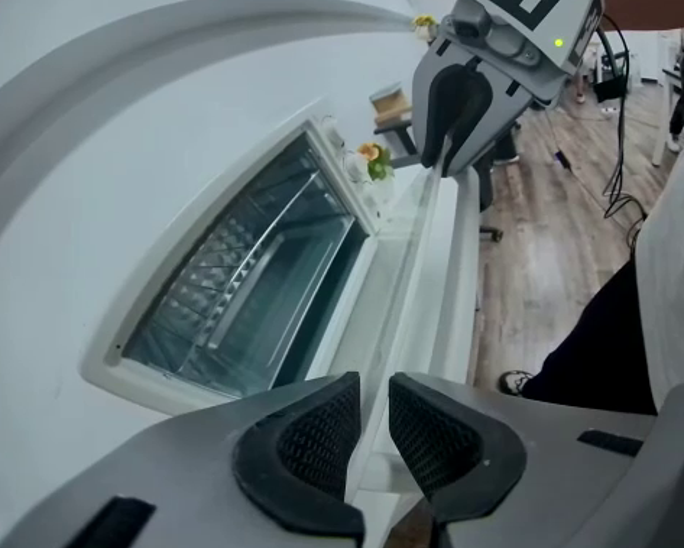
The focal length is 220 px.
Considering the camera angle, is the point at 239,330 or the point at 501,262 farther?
the point at 501,262

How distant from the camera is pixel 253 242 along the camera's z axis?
474mm

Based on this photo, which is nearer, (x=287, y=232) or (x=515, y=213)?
(x=287, y=232)

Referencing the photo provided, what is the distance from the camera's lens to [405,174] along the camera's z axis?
0.546 m

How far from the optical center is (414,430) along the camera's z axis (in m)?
0.075

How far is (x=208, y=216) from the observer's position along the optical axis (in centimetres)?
17.7

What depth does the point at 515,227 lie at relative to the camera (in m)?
1.047

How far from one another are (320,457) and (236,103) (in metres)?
0.867

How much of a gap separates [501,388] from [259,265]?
0.954 m

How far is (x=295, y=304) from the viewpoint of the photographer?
319 millimetres

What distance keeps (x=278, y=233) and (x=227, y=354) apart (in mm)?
264

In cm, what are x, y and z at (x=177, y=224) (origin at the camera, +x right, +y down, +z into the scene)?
(-13.1, -3.8, 15.4)

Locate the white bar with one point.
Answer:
[447, 265]

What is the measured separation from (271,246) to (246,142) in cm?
42.9

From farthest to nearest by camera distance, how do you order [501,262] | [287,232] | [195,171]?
1. [501,262]
2. [195,171]
3. [287,232]

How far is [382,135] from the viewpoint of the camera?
1250 mm

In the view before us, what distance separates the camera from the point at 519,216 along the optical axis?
1.066 metres

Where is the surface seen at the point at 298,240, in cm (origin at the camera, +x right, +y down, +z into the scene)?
(-8.7, -6.6, 43.3)
